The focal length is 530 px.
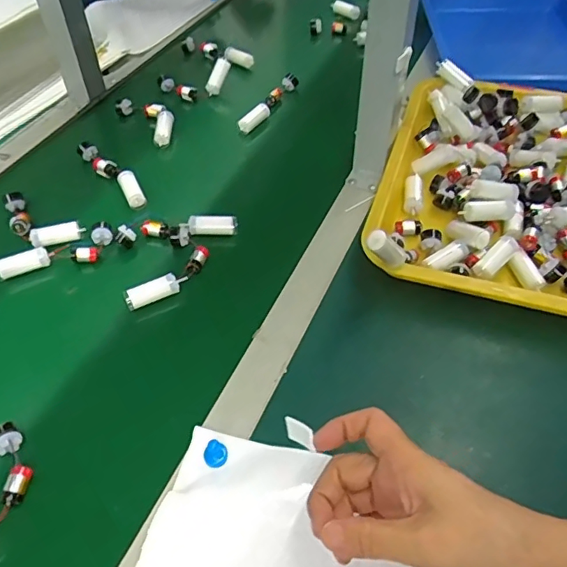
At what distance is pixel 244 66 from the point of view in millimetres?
834

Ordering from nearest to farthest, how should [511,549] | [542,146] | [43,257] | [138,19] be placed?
[511,549], [43,257], [542,146], [138,19]

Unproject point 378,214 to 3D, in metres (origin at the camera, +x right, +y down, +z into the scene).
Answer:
(0.100, -0.072, 0.557)

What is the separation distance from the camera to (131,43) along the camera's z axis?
35.11 inches

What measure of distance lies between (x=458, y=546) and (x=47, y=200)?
1.850 feet

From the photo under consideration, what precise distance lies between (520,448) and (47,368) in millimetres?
421

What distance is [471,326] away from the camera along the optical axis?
1.625 ft

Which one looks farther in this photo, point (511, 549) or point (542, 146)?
point (542, 146)

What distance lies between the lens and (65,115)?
75.1 cm

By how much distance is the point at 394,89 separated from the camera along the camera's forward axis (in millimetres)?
565

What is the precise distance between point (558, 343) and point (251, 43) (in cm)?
87.2

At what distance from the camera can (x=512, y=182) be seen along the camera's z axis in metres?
0.578

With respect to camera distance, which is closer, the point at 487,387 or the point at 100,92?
the point at 487,387

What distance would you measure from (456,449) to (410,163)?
0.340 metres

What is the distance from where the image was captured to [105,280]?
555mm

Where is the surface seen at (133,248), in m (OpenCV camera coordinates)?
(-0.165, -0.039, 0.581)

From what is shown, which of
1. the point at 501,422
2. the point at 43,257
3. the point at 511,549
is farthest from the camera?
the point at 43,257

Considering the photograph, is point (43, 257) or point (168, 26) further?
point (168, 26)

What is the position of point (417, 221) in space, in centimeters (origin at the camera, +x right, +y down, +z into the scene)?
(14.5, -6.7, 57.1)

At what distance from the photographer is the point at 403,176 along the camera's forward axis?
60.9cm

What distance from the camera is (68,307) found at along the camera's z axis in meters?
0.535

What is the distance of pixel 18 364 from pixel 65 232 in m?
0.154

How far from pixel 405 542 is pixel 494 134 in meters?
0.523
